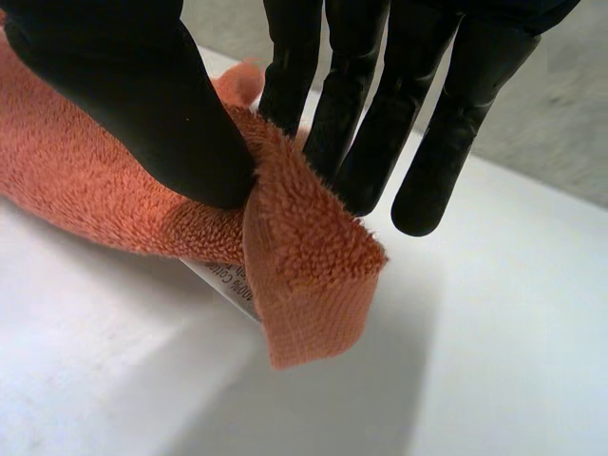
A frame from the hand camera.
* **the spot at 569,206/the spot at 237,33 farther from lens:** the spot at 237,33
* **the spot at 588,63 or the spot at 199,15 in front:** the spot at 588,63
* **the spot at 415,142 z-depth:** 56.1 centimeters
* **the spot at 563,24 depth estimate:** 47.8 centimeters
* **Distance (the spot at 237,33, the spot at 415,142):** 38.8 centimeters
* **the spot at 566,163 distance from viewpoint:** 52.9 centimeters
